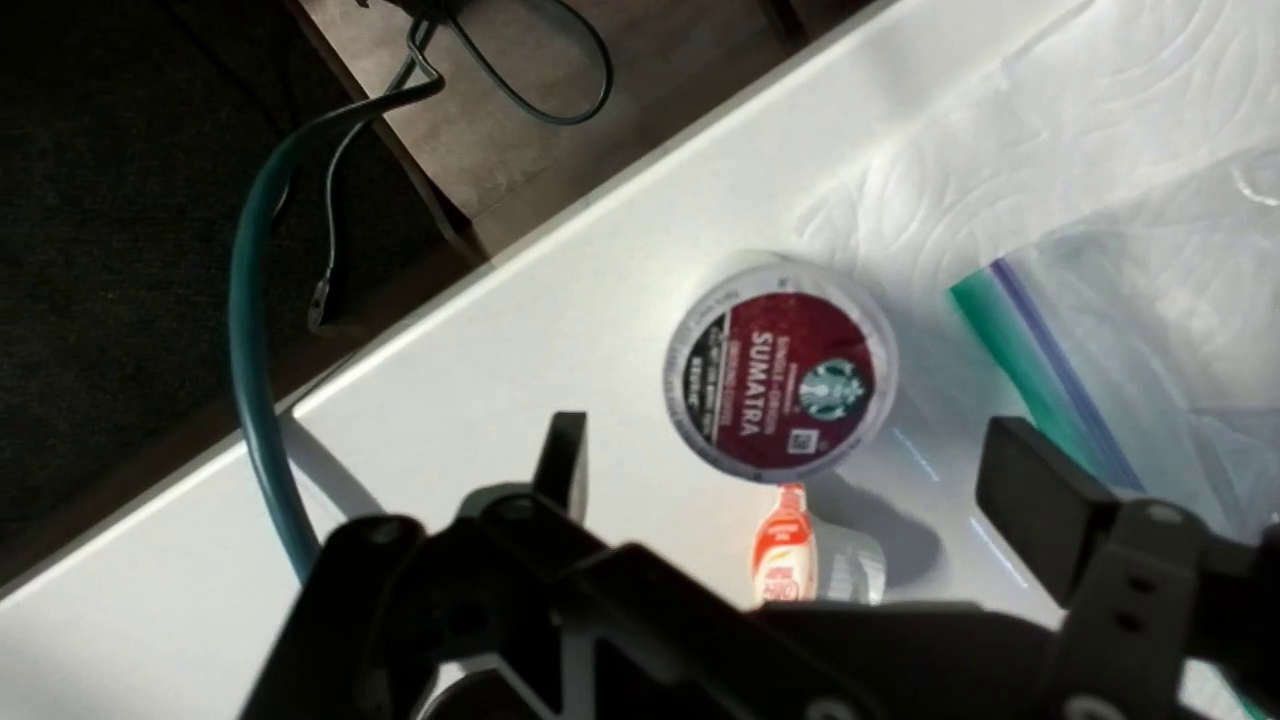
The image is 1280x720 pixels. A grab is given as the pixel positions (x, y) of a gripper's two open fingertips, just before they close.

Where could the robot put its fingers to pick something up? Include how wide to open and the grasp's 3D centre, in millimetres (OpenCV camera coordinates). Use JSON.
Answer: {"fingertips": [[238, 486], [337, 451]], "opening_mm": 31, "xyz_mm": [-99, 29, 203]}

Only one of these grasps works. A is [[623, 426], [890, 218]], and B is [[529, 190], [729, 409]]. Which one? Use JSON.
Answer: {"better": "A", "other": "finger_hits_object"}

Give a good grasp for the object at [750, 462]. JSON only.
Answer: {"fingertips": [[631, 402], [896, 266]]}

